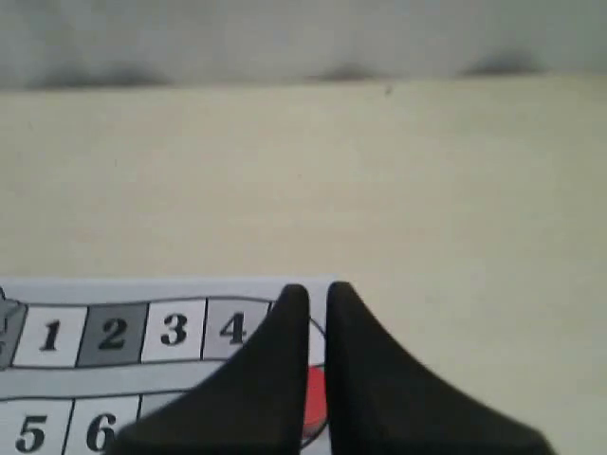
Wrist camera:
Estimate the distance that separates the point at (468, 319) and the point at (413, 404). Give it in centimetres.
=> 32.4
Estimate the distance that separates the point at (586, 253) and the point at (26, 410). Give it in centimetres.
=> 44.6
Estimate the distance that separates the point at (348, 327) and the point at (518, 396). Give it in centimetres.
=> 30.3
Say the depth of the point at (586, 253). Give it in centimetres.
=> 39.1
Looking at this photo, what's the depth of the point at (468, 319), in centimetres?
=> 36.2
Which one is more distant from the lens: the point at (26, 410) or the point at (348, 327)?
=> point at (26, 410)
